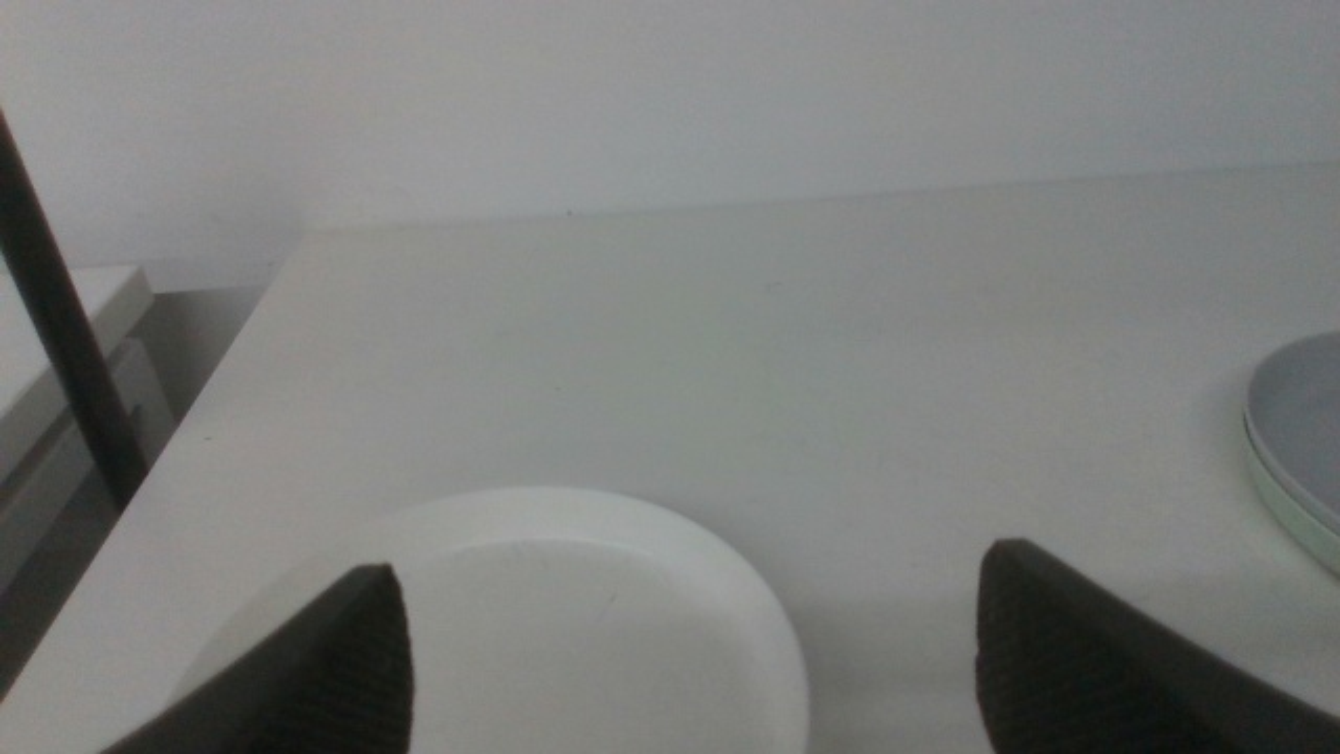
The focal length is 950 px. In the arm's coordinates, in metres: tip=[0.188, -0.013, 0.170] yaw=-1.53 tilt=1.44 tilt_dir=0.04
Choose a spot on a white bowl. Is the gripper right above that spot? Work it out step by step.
White bowl: at (545, 618)
Where the gripper would land: below the image
Offset right in the image ~ -0.053 m
Offset up in the image ~ 0.147 m
Image right, in the arm's axes = (cos(yaw), sin(yaw)) = (cos(-1.53), sin(-1.53)) = (0.041, -0.999)
Image up, in the arm's axes = (-sin(yaw), cos(yaw)) = (0.999, 0.041)
Move = offset right * image right + offset up * image up = -0.053 * (0.041, -0.999) + 0.147 * (0.999, 0.041) = (0.145, 0.059) m
New position = tip + move = (0.188, -0.013) + (0.145, 0.059) = (0.333, 0.046) m
Length of the move = sqrt(0.145**2 + 0.059**2) = 0.157 m
Lined up (within 0.02 m)? 0.157 >= 0.02, so no
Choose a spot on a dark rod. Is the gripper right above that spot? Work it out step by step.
Dark rod: at (65, 313)
Where the gripper would land: below the image
Offset right in the image ~ -0.249 m
Offset up in the image ~ 0.261 m
Image right, in the arm's axes = (cos(yaw), sin(yaw)) = (cos(-1.53), sin(-1.53)) = (0.041, -0.999)
Image up, in the arm's axes = (-sin(yaw), cos(yaw)) = (0.999, 0.041)
Move = offset right * image right + offset up * image up = -0.249 * (0.041, -0.999) + 0.261 * (0.999, 0.041) = (0.251, 0.259) m
New position = tip + move = (0.188, -0.013) + (0.251, 0.259) = (0.439, 0.246) m
Length of the move = sqrt(0.251**2 + 0.259**2) = 0.361 m
Lined up (within 0.02 m)? 0.361 >= 0.02, so no
